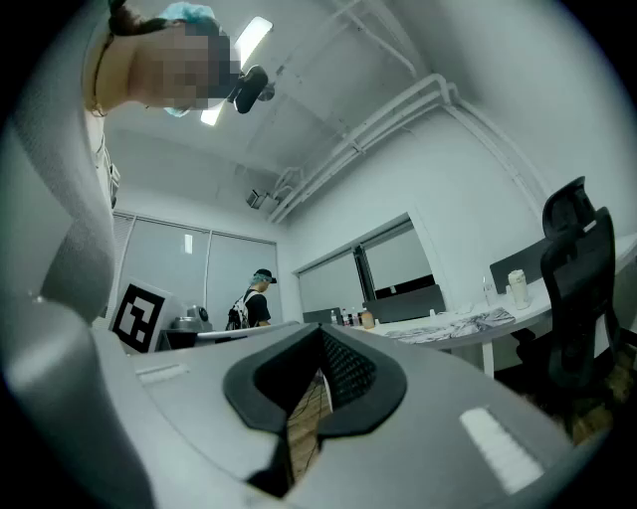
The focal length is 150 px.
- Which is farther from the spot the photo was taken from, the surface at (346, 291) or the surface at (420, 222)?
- the surface at (346, 291)
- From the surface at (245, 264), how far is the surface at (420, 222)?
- It's about 2.42 m.
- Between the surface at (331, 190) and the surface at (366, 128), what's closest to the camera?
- The surface at (366, 128) is in front.
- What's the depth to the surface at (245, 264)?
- I'd estimate 2.22 m.
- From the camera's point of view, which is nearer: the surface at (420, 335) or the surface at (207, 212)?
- The surface at (420, 335) is the nearer one.
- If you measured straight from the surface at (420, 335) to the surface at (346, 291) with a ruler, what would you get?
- Somewhere around 1.28 m.
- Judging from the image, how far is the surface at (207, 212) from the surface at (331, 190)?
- They're about 2.05 m apart.
